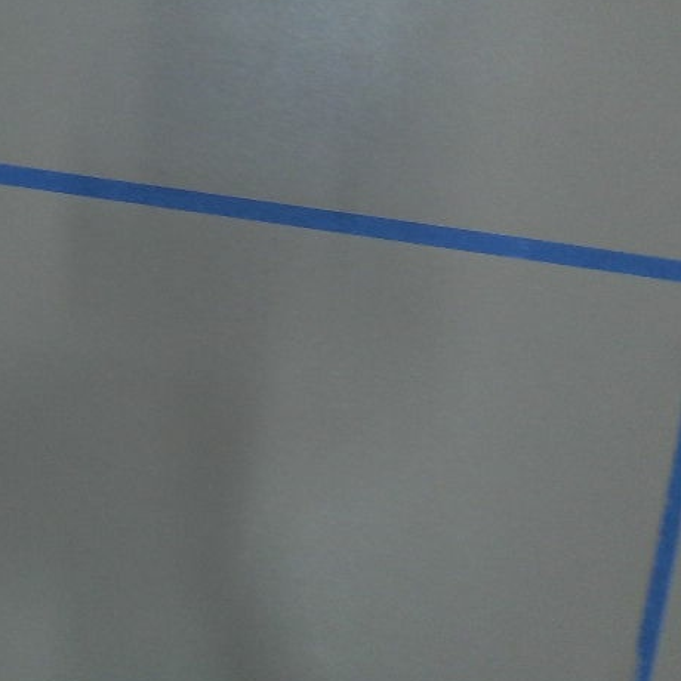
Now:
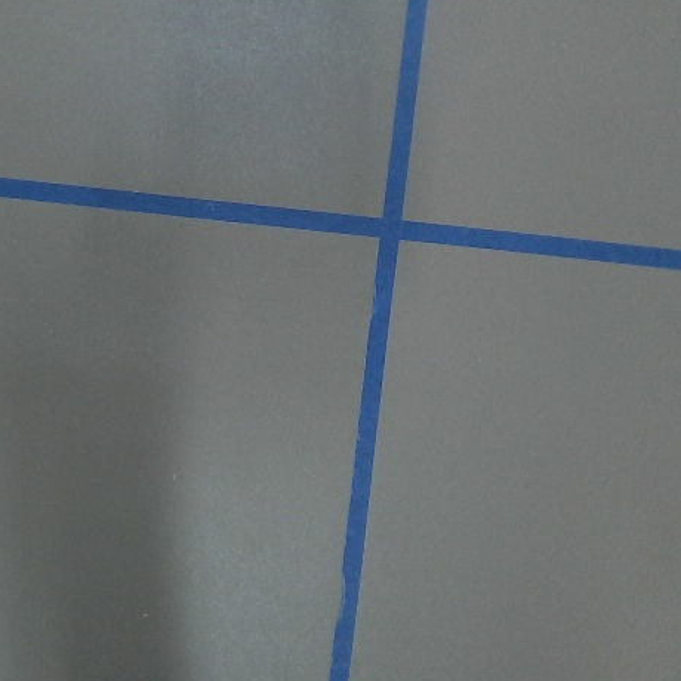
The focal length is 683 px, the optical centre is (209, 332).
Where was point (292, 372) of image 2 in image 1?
[599, 428]
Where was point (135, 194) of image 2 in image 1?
[434, 227]
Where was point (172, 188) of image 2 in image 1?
[475, 222]
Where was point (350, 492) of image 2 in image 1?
[656, 562]
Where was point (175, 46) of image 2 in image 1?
[486, 67]
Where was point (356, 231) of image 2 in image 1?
[677, 277]
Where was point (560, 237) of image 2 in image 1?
out of view
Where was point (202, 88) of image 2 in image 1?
[513, 114]
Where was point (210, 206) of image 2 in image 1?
[517, 243]
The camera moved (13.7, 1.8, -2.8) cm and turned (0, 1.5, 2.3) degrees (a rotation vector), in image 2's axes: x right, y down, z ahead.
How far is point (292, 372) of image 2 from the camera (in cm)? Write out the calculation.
Match in image 1: (599, 428)
Lens distortion: small
Without the rotation = (599, 428) rotated by (0, -1.5, -2.3) degrees = (579, 411)
Parallax in x = 579 - 292 = 287 px
Pixels from centre = 579 - 209 = 370 px
Depth = (focal length * move right - pixels from centre * move ahead) / parallax = (683 * 13.7 - 370 * (-2.8)) / 287 = (9357.1 - (-1036)) / 287 = 10393.1 / 287 = 36.2 cm
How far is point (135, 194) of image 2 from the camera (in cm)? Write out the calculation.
Match in image 1: (434, 227)
Lens distortion: small
Without the rotation = (434, 227) rotated by (0, -1.5, -2.3) degrees = (410, 219)
Parallax in x = 410 - 135 = 275 px
Pixels from centre = 410 - 209 = 201 px
Depth = (focal length * move right - pixels from centre * move ahead) / parallax = (683 * 13.7 - 201 * (-2.8)) / 275 = (9357.1 - (-562.8)) / 275 = 9919.9 / 275 = 36.1 cm
